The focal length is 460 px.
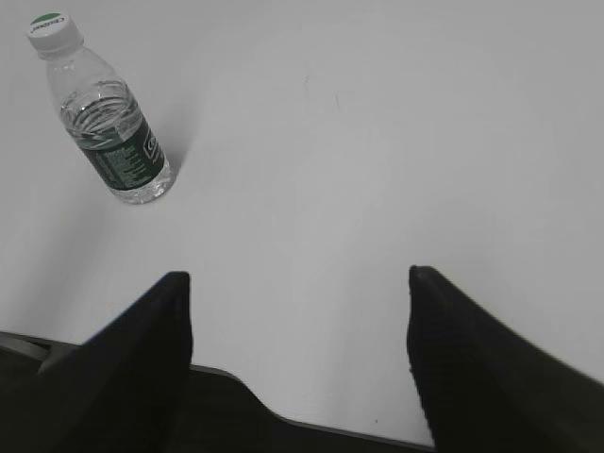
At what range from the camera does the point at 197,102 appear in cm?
51.0

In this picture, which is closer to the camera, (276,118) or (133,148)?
(133,148)

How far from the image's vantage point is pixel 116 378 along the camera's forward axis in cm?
7.6

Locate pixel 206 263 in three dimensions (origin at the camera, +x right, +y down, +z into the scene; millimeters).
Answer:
(-82, 46, 388)

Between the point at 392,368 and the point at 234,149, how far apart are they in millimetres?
256

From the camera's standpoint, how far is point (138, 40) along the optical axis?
23.32 inches

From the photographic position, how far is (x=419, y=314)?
0.354ft

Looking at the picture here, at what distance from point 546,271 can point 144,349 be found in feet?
1.113

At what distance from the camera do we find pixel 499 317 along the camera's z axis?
33.5 centimetres

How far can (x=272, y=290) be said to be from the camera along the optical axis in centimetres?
36.8

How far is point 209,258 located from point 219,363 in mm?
91

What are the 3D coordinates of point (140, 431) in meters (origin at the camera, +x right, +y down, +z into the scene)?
(-0.030, 0.041, 0.086)

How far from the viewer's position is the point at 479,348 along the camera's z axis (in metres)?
0.081

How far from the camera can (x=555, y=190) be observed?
0.394m

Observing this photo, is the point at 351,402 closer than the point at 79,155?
Yes

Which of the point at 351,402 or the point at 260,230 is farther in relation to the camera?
the point at 260,230

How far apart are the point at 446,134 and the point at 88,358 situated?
16.30 inches

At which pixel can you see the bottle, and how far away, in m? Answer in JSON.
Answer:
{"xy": [111, 133], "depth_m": 0.348}
